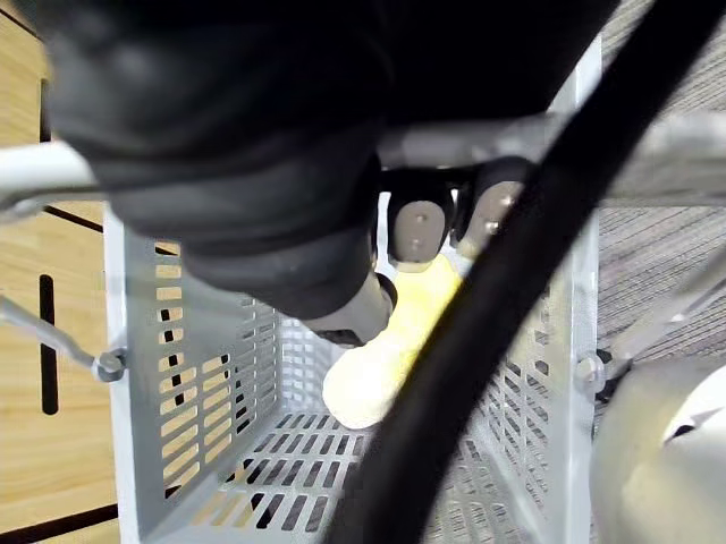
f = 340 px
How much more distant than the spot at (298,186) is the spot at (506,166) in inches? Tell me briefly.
Looks like 1 inch.
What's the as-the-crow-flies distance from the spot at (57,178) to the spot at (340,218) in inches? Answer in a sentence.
My estimate is 3 inches.
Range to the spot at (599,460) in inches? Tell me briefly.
Somewhere near 6 inches.
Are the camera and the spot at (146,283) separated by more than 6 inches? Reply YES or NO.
YES
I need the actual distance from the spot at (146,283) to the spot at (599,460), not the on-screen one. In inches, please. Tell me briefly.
approx 10 inches
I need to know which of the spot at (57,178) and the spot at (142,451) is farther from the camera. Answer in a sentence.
The spot at (142,451) is the farther one.
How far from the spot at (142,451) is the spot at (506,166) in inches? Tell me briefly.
approx 10 inches
